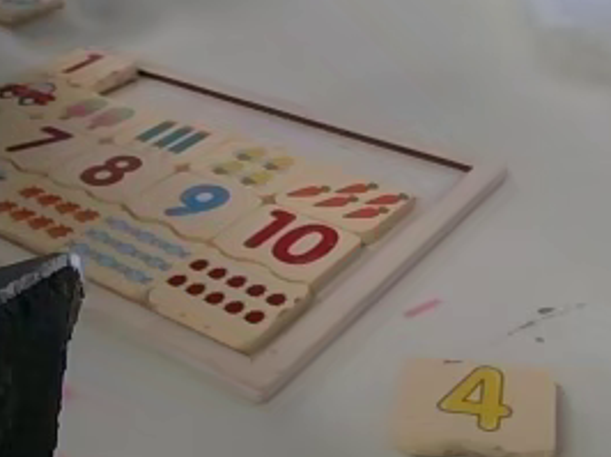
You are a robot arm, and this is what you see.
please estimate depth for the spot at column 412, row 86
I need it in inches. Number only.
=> 13.8
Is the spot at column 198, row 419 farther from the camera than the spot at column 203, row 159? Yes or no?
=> No
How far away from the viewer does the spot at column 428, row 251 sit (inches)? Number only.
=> 10.1
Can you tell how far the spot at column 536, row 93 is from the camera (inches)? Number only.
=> 13.5
